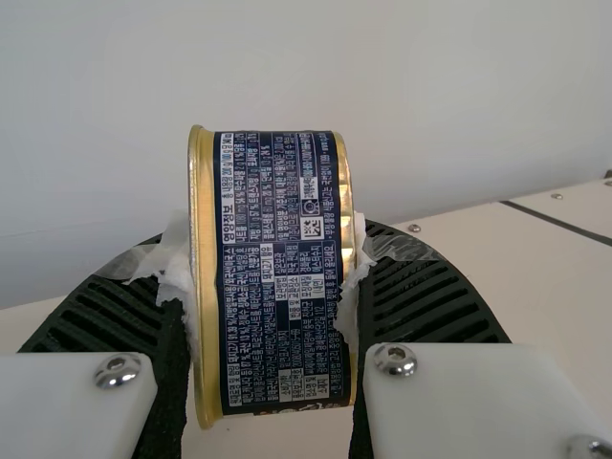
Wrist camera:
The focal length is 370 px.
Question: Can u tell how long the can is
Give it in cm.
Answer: 7.6 cm

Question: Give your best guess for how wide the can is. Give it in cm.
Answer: 4.1 cm

